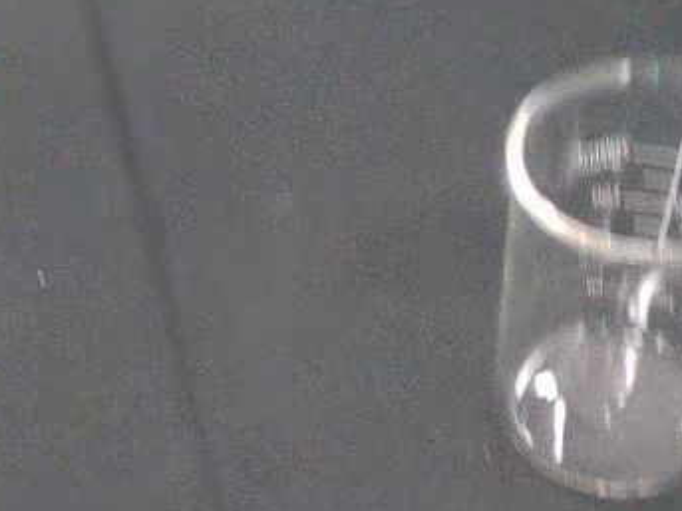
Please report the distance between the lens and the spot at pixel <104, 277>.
409 mm

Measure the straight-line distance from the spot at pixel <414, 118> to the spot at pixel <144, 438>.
169 mm

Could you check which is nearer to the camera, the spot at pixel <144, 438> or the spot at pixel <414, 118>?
the spot at pixel <144, 438>

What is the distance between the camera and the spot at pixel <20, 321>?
396 mm

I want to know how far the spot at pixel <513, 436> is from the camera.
353 mm

